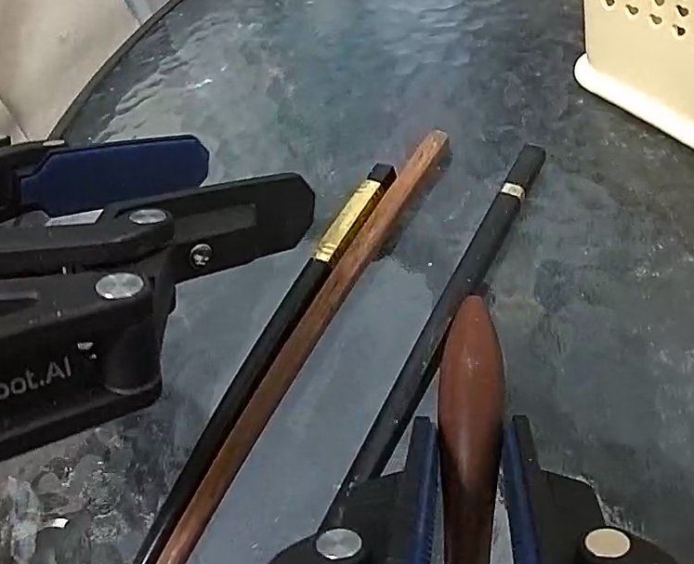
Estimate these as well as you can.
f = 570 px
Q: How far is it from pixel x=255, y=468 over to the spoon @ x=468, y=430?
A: about 2.3 inches
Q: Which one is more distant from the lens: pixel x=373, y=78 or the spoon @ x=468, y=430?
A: pixel x=373, y=78
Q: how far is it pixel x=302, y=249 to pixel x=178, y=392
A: about 2.3 inches
